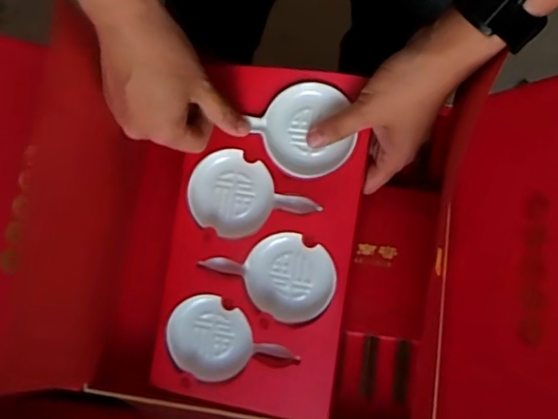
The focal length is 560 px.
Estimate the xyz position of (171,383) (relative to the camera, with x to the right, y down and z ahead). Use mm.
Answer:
(-88, 143, 459)

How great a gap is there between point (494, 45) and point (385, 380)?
273 mm

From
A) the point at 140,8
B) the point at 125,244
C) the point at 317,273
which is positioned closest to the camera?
the point at 140,8

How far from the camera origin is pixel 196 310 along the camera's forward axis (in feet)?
1.536

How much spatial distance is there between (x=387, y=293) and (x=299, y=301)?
0.260 ft

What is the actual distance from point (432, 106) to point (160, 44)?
0.194 m

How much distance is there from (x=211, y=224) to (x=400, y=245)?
163 millimetres

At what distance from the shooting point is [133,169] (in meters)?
0.509

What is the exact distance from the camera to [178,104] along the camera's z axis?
39.9 cm

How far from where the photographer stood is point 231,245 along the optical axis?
45.4 cm

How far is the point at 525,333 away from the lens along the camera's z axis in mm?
403

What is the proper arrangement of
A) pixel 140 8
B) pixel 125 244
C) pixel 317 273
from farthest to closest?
pixel 125 244
pixel 317 273
pixel 140 8

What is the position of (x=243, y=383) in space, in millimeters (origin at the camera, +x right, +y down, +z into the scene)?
(-29, 141, 454)

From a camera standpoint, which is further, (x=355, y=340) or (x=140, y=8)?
(x=355, y=340)

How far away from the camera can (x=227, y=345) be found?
0.466 metres

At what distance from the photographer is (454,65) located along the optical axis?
1.239 ft

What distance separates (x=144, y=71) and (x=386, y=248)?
9.69 inches

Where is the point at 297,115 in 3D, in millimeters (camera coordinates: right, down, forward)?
(14, -76, 451)

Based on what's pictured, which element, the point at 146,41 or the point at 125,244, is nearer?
the point at 146,41

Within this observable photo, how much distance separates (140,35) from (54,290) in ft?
0.647

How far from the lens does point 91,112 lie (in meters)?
0.432

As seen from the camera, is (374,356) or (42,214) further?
(374,356)

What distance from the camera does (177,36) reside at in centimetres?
38.4
